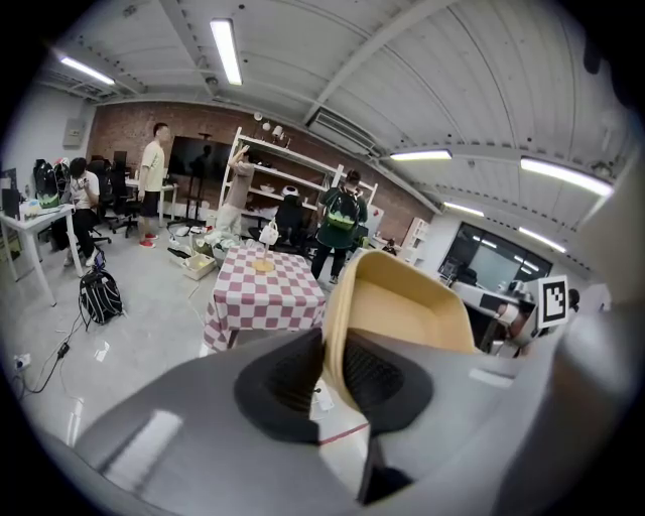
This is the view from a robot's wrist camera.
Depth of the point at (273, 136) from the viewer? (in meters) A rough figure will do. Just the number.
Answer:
2.51
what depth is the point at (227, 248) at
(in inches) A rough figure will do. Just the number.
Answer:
55
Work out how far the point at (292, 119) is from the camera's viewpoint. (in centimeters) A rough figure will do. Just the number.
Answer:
248
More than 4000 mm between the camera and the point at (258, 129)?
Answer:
no
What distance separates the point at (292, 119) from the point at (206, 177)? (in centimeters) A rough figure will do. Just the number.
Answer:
209
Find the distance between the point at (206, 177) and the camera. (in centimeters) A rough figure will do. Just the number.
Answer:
218
